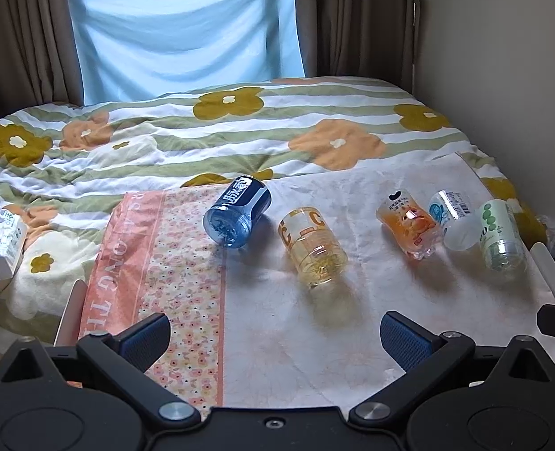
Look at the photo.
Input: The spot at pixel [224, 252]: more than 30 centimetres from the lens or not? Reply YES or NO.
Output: YES
